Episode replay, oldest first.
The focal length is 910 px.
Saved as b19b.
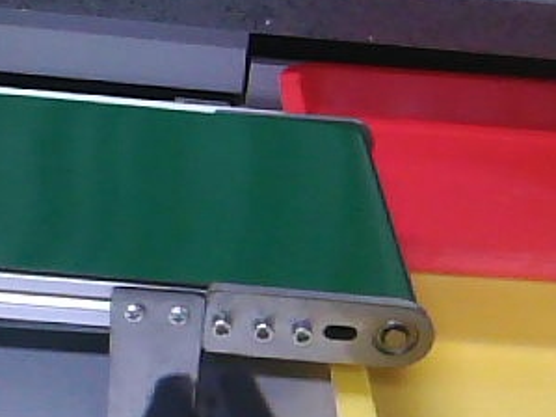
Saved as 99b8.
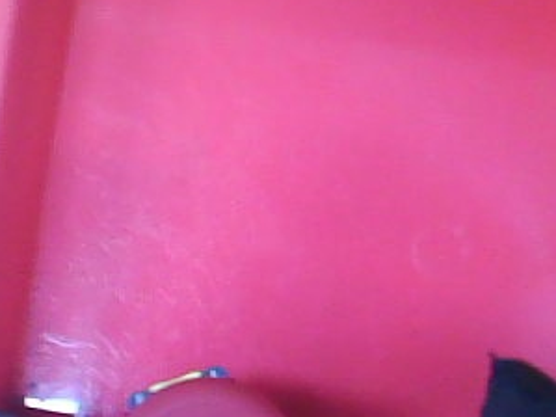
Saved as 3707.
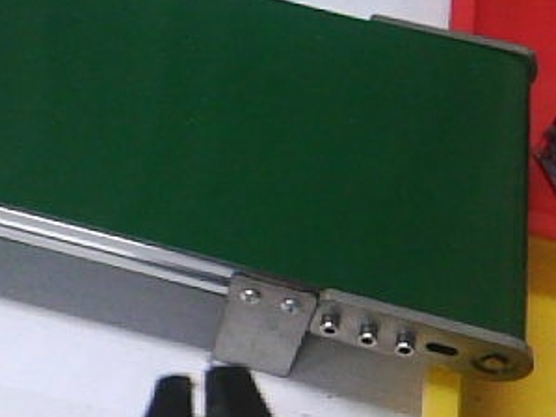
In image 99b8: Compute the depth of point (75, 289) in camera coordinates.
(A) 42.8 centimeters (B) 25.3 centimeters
(B)
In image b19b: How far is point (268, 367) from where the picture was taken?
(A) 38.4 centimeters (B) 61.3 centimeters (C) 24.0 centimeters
(A)
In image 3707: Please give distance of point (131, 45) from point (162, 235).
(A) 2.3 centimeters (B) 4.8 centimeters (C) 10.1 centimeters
(C)
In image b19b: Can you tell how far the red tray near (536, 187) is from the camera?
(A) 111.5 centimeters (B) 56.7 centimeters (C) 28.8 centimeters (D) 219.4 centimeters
(B)
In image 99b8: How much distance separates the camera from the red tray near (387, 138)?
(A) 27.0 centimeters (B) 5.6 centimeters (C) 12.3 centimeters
(A)
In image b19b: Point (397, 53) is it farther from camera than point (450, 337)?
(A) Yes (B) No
(A)
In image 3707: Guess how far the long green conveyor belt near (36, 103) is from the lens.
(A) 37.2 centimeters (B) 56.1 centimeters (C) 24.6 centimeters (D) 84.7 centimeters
(A)
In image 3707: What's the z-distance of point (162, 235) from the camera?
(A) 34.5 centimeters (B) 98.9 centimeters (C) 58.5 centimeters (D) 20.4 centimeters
(A)
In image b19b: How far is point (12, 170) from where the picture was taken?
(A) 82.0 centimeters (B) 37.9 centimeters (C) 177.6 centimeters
(B)
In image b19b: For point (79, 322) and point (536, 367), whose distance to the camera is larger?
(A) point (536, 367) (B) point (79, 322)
(A)
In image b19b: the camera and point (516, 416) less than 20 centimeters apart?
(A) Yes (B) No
(B)
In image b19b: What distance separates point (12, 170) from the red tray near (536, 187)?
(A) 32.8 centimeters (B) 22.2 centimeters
(A)
